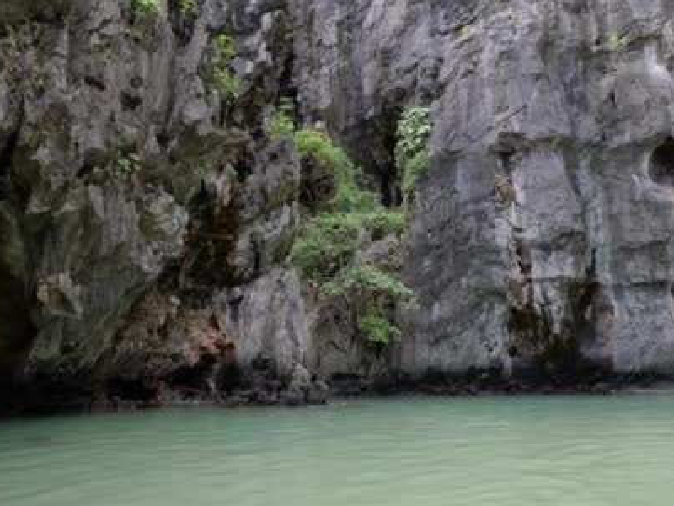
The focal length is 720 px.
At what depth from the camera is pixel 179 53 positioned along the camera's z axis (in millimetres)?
13420

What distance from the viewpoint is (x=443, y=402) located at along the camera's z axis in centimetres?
1555

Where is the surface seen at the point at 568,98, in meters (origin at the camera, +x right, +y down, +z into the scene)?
(6.50, -4.32, 20.01)

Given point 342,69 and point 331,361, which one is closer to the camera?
point 331,361

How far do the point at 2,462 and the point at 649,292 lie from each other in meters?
16.0

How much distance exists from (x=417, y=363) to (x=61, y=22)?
39.8 ft

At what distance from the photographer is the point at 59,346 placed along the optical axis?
11.7 m

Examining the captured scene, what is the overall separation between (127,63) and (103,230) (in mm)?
2837

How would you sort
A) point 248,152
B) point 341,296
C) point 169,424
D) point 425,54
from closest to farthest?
1. point 169,424
2. point 248,152
3. point 341,296
4. point 425,54

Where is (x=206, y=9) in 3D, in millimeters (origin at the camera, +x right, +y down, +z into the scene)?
(-2759, -5154, 15376)

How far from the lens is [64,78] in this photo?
422 inches

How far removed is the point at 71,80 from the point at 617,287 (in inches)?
548

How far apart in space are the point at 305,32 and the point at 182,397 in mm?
14917

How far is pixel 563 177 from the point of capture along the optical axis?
19.5 metres

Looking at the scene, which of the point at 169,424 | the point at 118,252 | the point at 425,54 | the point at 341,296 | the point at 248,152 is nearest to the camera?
the point at 169,424

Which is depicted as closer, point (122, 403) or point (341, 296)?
point (122, 403)

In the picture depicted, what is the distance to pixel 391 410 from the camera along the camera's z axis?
1278 cm

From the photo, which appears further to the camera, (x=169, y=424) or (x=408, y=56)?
(x=408, y=56)

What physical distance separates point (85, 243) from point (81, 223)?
0.39 m

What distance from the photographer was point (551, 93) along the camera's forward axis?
784 inches

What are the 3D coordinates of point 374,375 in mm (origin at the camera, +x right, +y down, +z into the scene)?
(1026, 3295, 19321)

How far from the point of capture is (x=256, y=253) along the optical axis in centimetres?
1538

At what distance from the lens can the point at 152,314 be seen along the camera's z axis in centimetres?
1401
